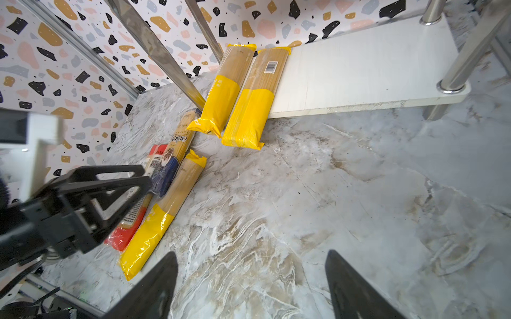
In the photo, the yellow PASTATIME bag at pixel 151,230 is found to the left of the gripper.
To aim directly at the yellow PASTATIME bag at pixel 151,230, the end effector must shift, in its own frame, down.
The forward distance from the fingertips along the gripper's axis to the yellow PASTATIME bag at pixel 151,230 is 23.9 cm.
